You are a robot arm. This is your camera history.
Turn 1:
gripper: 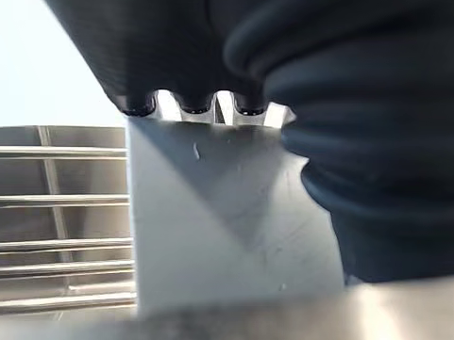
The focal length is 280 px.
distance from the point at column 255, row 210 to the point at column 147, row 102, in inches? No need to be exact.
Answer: 2 inches
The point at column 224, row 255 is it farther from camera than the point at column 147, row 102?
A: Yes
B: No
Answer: B: No
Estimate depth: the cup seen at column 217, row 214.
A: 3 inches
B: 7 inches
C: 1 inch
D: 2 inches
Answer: A: 3 inches
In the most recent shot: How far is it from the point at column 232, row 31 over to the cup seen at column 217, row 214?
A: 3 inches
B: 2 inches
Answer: B: 2 inches
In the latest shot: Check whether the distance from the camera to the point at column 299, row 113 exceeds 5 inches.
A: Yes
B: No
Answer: B: No
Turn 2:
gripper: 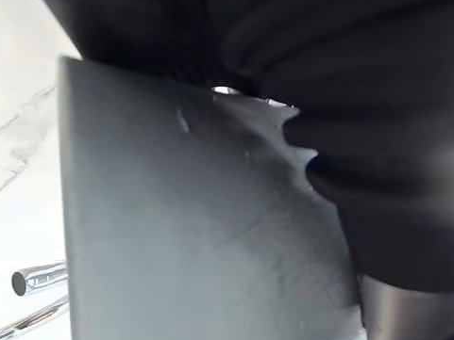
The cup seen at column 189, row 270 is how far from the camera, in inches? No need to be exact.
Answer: 3 inches
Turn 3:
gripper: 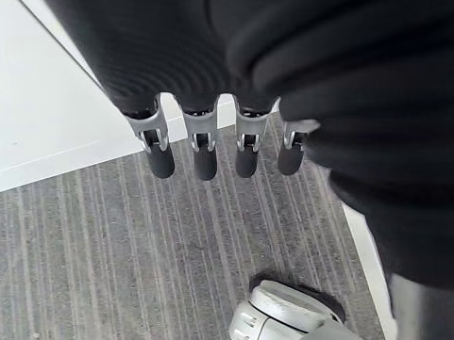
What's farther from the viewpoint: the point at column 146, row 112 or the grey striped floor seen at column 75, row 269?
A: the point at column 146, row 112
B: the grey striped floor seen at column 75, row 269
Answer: B: the grey striped floor seen at column 75, row 269
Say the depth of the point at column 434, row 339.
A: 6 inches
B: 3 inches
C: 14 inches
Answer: B: 3 inches
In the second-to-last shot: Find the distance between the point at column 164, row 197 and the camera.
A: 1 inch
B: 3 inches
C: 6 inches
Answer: B: 3 inches
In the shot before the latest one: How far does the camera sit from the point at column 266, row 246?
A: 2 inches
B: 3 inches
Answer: B: 3 inches
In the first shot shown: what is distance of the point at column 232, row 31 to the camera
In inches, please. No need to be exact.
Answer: 2 inches
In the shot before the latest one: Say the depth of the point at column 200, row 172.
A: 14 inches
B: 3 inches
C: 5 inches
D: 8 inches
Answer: B: 3 inches
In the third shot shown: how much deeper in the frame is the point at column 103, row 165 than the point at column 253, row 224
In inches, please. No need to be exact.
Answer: 4 inches
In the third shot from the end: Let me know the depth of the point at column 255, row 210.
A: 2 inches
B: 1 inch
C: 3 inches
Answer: C: 3 inches
